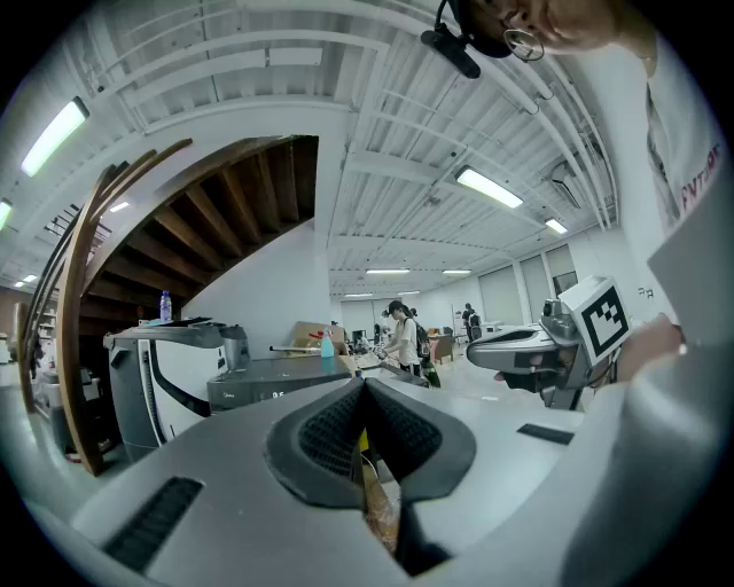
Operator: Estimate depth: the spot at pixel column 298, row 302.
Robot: Approx. 2.10 meters
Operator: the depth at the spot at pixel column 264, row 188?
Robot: Approx. 1.27 meters
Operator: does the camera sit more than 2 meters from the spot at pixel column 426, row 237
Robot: Yes
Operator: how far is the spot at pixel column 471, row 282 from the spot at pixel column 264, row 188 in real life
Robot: Approx. 5.52 meters
